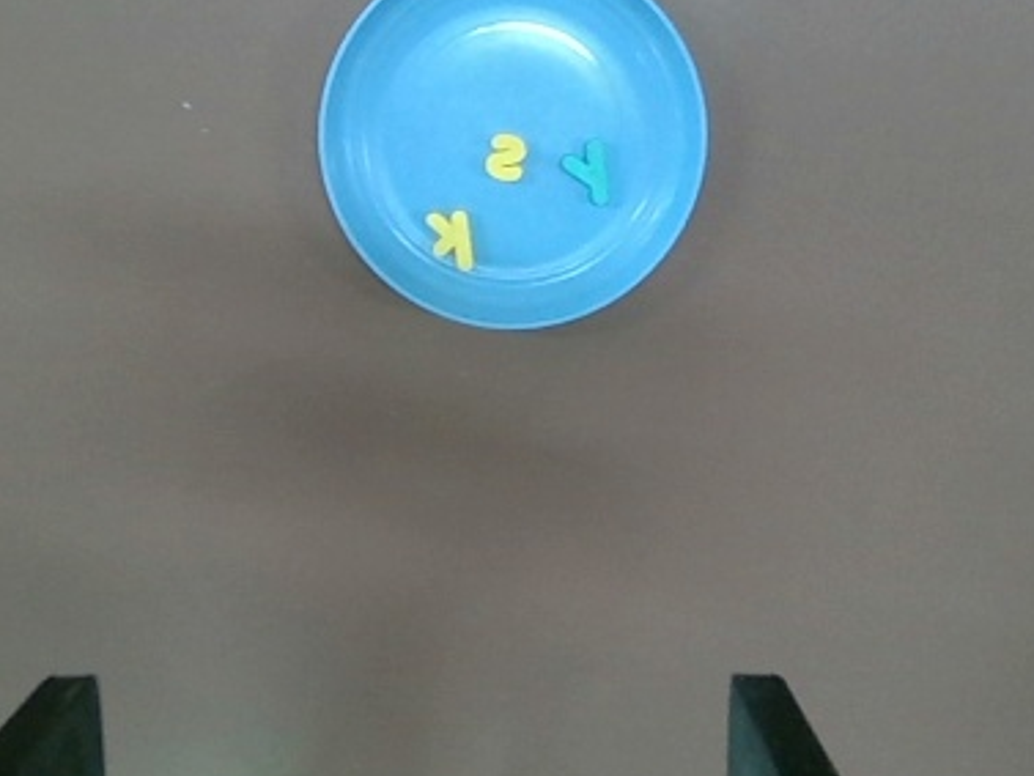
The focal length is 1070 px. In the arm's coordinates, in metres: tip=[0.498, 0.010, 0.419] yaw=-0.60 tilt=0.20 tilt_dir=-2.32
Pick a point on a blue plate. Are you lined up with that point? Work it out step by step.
Blue plate: pixel (396, 91)
Going straight down, the gripper lands at: (488, 188)
Offset right in the picture ~ -0.047 m
Offset up in the picture ~ 0.051 m
Picture right, in the arm's axes = (cos(yaw), sin(yaw)) = (cos(-0.60), sin(-0.60)) = (0.825, -0.565)
Picture up, in the arm's axes = (-sin(yaw), cos(yaw)) = (0.565, 0.825)
Move = offset right * picture right + offset up * picture up = -0.047 * (0.825, -0.565) + 0.051 * (0.565, 0.825) = (-0.010, 0.069) m
Target = tip + move = (0.498, 0.010) + (-0.010, 0.069) = (0.488, 0.079) m
Length of the move = sqrt((-0.010)**2 + 0.069**2) = 0.070 m
Lined up (within 0.02 m)? 0.070 >= 0.02, so no
